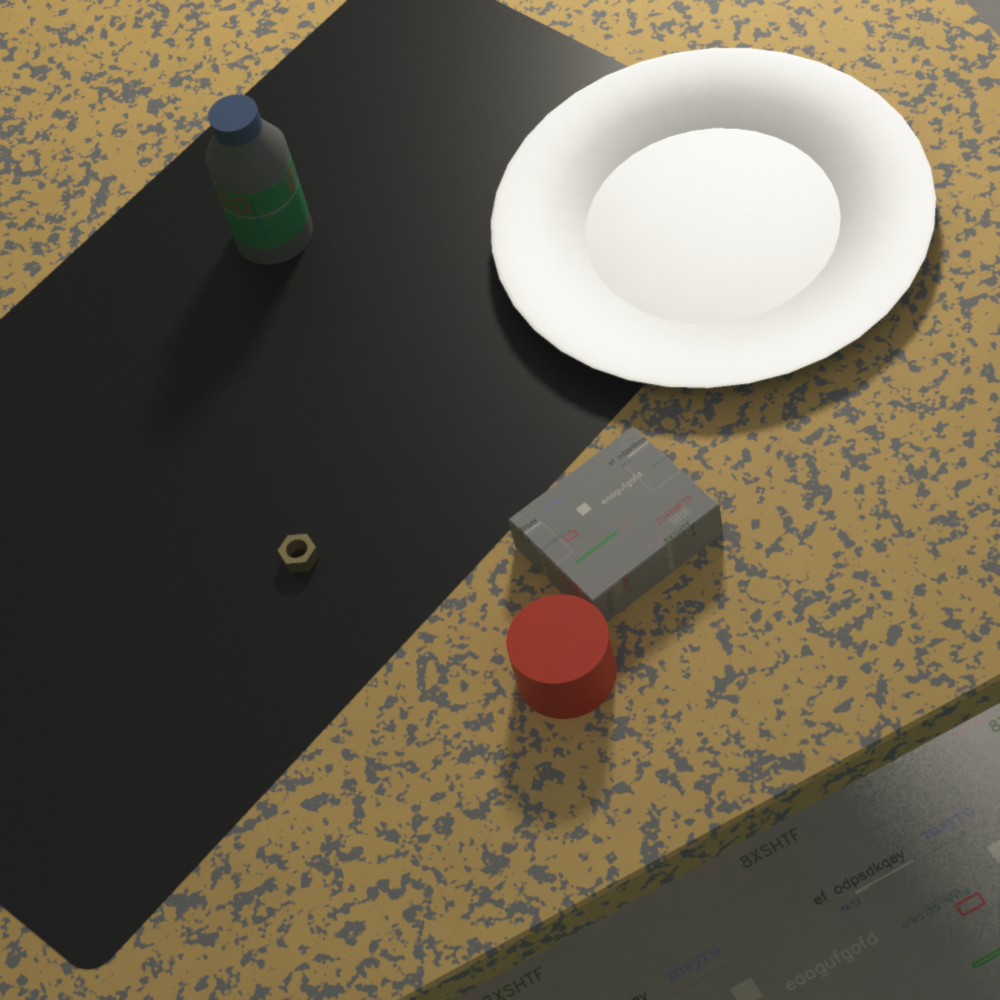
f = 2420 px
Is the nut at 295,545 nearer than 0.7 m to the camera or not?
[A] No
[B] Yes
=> [A] No
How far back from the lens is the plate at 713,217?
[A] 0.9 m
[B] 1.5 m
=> [B] 1.5 m
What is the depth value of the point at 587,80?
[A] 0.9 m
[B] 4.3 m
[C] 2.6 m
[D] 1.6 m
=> [D] 1.6 m
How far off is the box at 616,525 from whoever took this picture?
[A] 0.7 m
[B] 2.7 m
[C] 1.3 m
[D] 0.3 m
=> [C] 1.3 m
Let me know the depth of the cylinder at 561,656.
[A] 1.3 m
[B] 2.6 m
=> [A] 1.3 m
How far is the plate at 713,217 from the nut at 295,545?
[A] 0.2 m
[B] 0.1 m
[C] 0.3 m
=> [C] 0.3 m
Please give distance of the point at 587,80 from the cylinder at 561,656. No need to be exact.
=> 0.5 m
